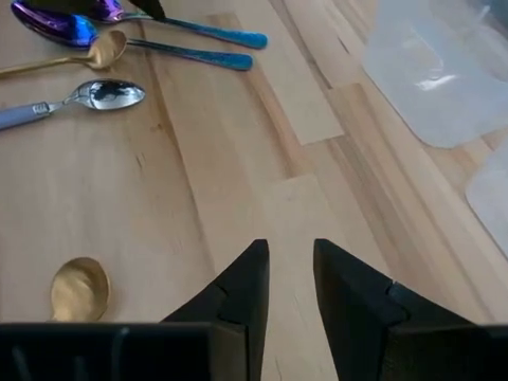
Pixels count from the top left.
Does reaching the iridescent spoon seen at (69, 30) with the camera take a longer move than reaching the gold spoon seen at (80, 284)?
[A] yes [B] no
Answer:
A
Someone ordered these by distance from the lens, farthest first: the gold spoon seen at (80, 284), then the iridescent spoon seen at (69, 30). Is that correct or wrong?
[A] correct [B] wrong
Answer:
B
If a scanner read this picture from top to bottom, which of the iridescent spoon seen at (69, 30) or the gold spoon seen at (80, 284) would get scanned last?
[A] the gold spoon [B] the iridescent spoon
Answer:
A
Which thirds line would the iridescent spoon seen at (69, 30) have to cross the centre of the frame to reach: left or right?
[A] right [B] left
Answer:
A
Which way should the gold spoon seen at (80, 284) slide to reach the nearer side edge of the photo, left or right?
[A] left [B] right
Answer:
A
